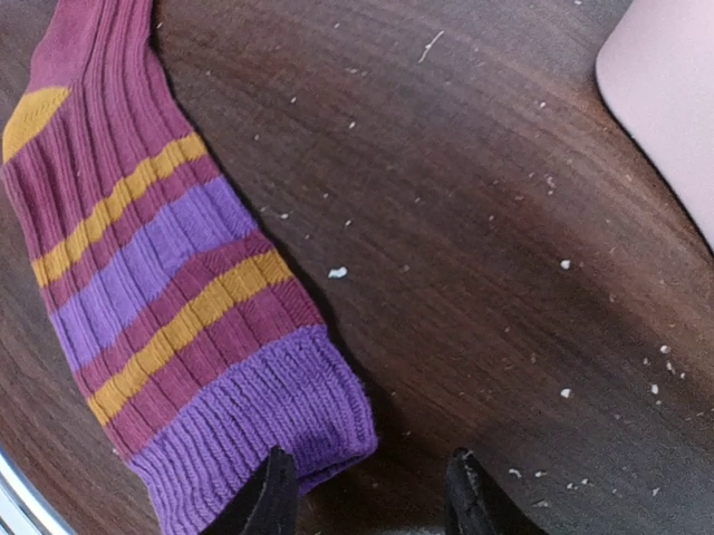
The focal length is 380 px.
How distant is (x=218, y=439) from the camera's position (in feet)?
0.325

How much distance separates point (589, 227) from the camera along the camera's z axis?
4.39 inches

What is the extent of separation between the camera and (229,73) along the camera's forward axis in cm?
11.9

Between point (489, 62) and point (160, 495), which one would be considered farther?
point (489, 62)

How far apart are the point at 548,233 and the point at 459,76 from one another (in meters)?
0.062

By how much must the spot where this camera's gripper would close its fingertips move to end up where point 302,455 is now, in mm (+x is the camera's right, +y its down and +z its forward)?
(-19, 0, 7)

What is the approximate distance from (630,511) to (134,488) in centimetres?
18.5

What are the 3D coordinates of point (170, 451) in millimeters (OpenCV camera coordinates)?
(-61, 59, 99)

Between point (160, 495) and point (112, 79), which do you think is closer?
point (160, 495)

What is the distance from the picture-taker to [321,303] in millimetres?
109

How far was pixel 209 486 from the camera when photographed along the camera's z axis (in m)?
0.097

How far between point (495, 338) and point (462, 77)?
8.8 cm

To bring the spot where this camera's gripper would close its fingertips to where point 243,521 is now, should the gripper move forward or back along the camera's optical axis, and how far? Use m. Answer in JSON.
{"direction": "back", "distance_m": 0.033}

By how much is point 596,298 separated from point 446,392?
59 millimetres

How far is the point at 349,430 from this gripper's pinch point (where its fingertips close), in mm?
12

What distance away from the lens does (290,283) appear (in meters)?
0.109

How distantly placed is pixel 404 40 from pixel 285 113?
51 millimetres

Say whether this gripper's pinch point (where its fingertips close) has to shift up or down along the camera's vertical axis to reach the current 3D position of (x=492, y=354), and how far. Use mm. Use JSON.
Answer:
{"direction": "up", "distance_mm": 28}

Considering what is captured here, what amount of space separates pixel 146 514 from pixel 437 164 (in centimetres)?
15.8

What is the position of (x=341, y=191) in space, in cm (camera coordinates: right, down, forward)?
(-0.6, -2.2, 11.3)

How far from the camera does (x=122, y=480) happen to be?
0.101 metres

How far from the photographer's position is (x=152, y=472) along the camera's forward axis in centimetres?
9.9

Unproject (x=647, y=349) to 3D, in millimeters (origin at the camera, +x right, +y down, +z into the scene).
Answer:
(101, 30, 106)

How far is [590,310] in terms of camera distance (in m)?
0.108
